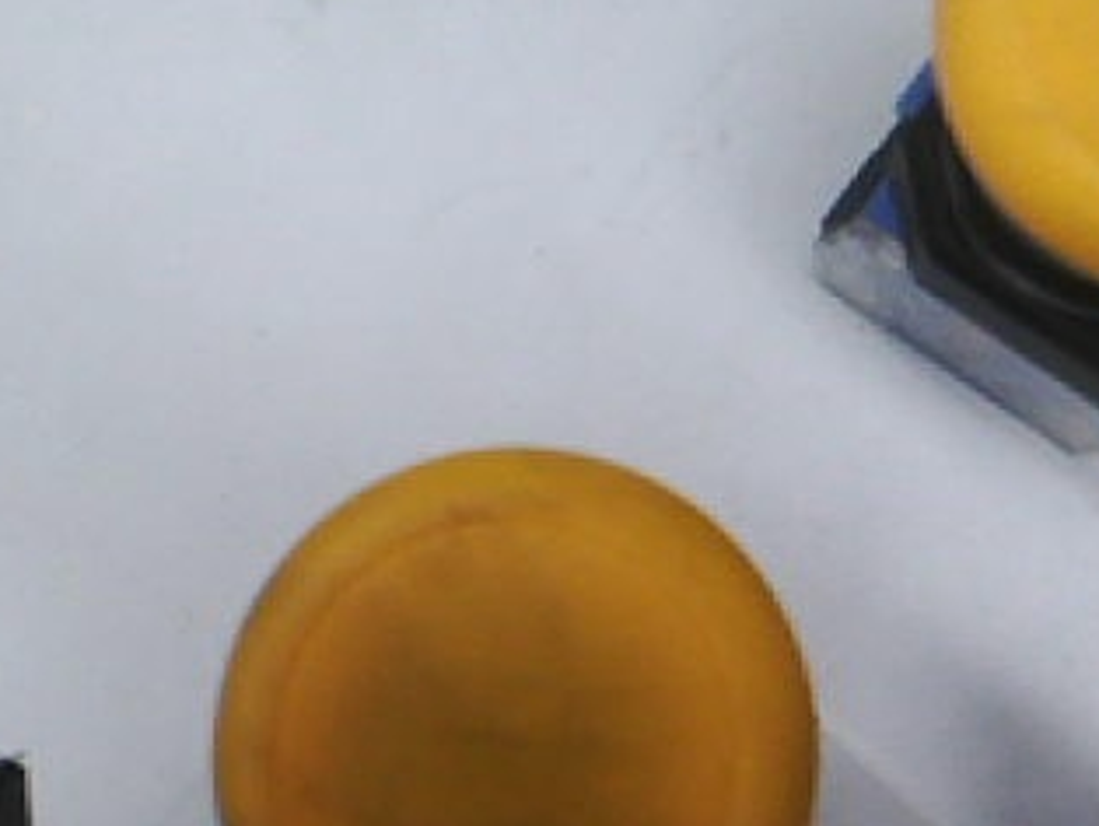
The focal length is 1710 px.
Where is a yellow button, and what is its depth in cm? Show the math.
Location: (519, 747)
Endpoints: (215, 756), (817, 756)
Span in pixels = 817 - 215 = 602 px
Actual span ≈ 3.8 cm
Distance from the camera = focal length · actual span / span in pixels = 1710 · 3.8 / 602 = 10.8 cm
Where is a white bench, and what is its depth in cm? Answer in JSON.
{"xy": [344, 96], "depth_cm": 19.0}
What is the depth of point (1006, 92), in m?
0.110
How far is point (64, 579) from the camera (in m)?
0.185
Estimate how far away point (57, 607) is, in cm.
18.4
